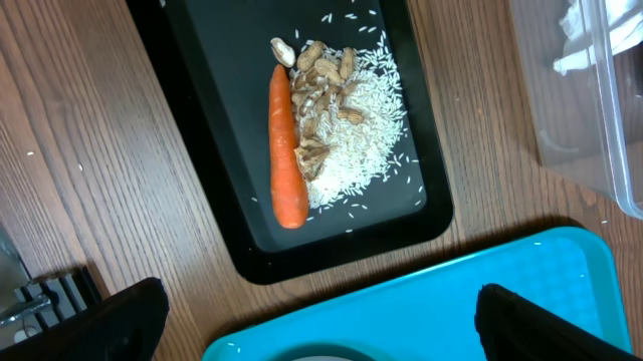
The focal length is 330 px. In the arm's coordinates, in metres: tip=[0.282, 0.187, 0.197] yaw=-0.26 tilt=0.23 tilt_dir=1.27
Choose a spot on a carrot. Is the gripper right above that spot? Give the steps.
Carrot: pixel (288, 191)
Spot straight below the gripper: (320, 174)
Gap right in the image ~ -0.025 m
Gap up in the image ~ -0.014 m
Image right, in the arm's axes = (cos(yaw), sin(yaw)) = (cos(-0.26), sin(-0.26)) = (0.966, -0.257)
Image up, in the arm's axes = (-sin(yaw), cos(yaw)) = (0.257, 0.966)
Move = gap right * image right + gap up * image up = -0.025 * (0.966, -0.257) + (-0.014) * (0.257, 0.966) = (-0.028, -0.007) m
New position = tip + move = (0.282, 0.187) + (-0.028, -0.007) = (0.254, 0.180) m
Distance to move = sqrt((-0.028)**2 + (-0.007)**2) = 0.029 m
Lined up (within 0.02 m)? 0.029 >= 0.02, so no
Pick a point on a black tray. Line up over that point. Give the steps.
Black tray: pixel (206, 36)
Spot straight below the gripper: (320, 174)
Gap right in the image ~ -0.094 m
Gap up in the image ~ 0.109 m
Image right, in the arm's axes = (cos(yaw), sin(yaw)) = (cos(-0.26), sin(-0.26)) = (0.966, -0.257)
Image up, in the arm's axes = (-sin(yaw), cos(yaw)) = (0.257, 0.966)
Move = gap right * image right + gap up * image up = -0.094 * (0.966, -0.257) + 0.109 * (0.257, 0.966) = (-0.063, 0.129) m
New position = tip + move = (0.282, 0.187) + (-0.063, 0.129) = (0.219, 0.316) m
Distance to move = sqrt((-0.063)**2 + 0.129**2) = 0.144 m
Already lined up (within 0.02 m)? 0.144 >= 0.02, so no
